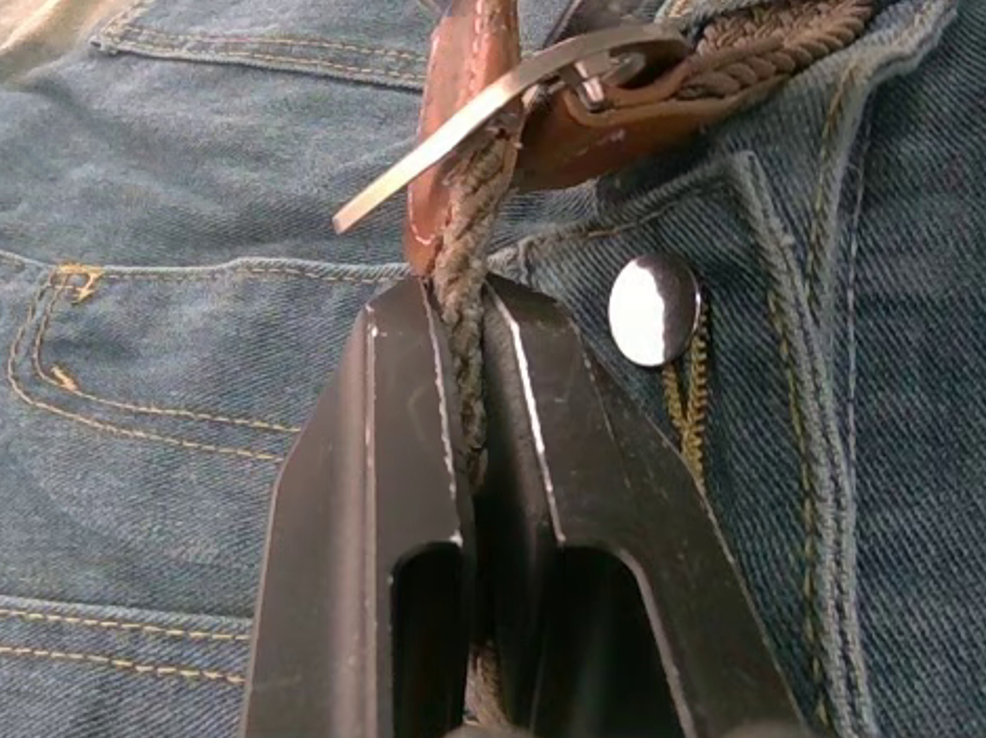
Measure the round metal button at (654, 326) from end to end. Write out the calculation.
Actual span ≈ 1.6 cm
Opposite edges: (654, 253), (654, 366)
Span in the image = 366 - 253 = 113 px
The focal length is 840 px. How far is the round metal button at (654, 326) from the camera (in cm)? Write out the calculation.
Depth = focal length · actual span / span in the image = 840 · 1.6 / 113 = 11.9 cm
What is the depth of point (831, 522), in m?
0.10
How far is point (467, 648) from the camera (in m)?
0.06
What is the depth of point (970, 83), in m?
0.13
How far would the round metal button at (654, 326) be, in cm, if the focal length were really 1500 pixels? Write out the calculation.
Depth = focal length · actual span / span in the image = 1500 · 1.6 / 113 = 21.2 cm
